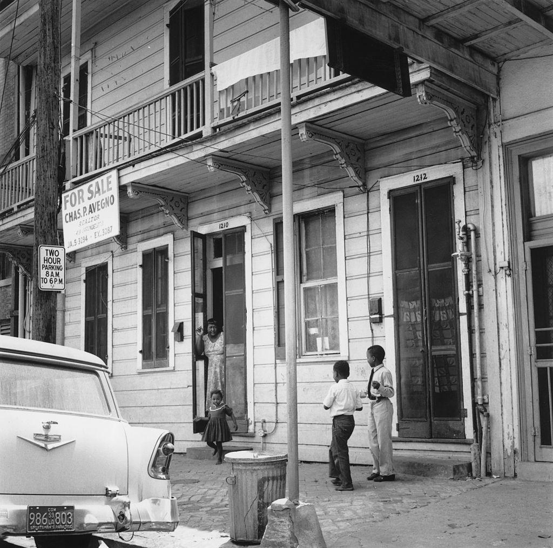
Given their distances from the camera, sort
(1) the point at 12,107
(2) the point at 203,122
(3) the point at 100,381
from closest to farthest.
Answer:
(3) the point at 100,381
(2) the point at 203,122
(1) the point at 12,107

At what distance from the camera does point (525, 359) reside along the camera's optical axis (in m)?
8.44

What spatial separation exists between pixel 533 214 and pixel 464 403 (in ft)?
8.00

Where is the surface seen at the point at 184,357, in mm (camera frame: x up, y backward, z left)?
(-1476, -12820, 1620)

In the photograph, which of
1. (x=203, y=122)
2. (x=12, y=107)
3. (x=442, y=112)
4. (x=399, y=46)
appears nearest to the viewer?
(x=399, y=46)

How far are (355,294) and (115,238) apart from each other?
595 centimetres

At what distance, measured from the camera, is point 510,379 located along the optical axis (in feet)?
27.8

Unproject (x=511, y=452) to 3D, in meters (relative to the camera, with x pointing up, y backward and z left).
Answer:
(-2.05, -8.35, -2.71)

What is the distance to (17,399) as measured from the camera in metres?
4.95

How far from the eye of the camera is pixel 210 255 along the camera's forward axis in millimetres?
12805

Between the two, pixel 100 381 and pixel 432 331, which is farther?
pixel 432 331

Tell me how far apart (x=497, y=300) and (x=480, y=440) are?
1679mm

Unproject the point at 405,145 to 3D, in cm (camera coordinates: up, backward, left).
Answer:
(177, -993, -177)

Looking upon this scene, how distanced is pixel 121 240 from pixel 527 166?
8.29 meters

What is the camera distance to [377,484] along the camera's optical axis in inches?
332

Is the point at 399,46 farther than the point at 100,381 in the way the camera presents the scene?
Yes

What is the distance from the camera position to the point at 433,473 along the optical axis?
8.55 meters

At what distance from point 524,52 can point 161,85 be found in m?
7.14

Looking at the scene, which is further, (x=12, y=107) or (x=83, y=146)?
(x=12, y=107)

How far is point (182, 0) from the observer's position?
13281mm

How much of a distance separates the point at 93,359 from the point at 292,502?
1952 millimetres

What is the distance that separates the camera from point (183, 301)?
12969 mm

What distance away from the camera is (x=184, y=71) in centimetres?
1317
